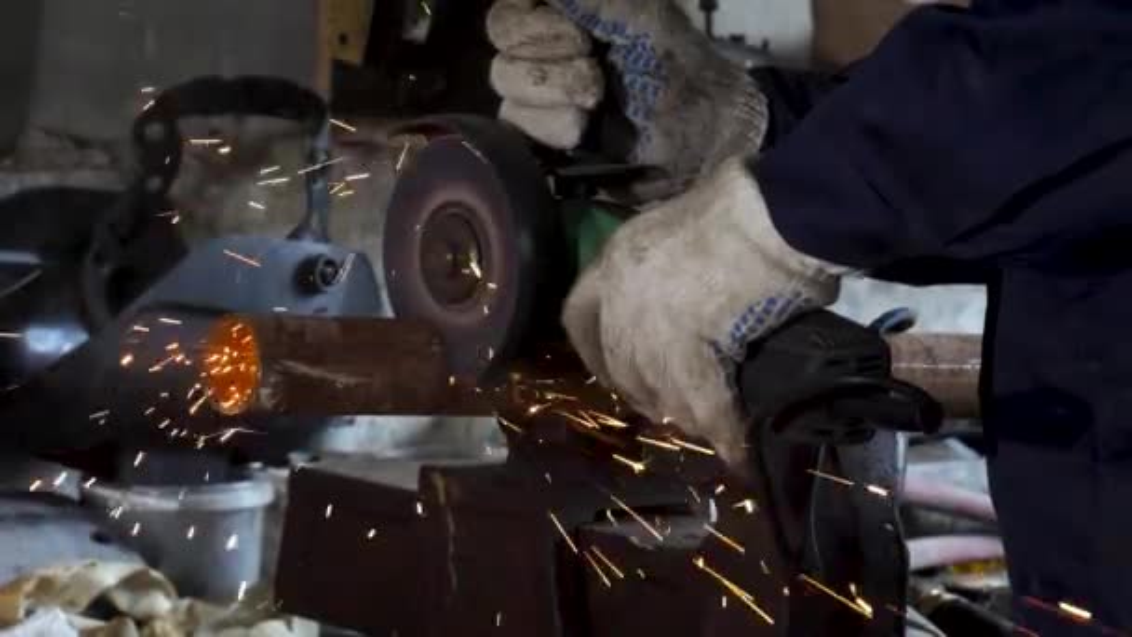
Question: For my lab report, what is the width of the rusty metal piece @ 326,365?
A: 0.4 ft B: 0.2 ft C: 0.1 ft
Answer: B: 0.2 ft

Question: Figure out the length of the cutting disc @ 473,244.
A: 0.3 ft B: 0.5 ft
Answer: B: 0.5 ft

Question: distance from the cutting disc @ 473,244 to the rusty metal piece @ 326,365?
A: 0.2 ft B: 0.4 ft
Answer: B: 0.4 ft

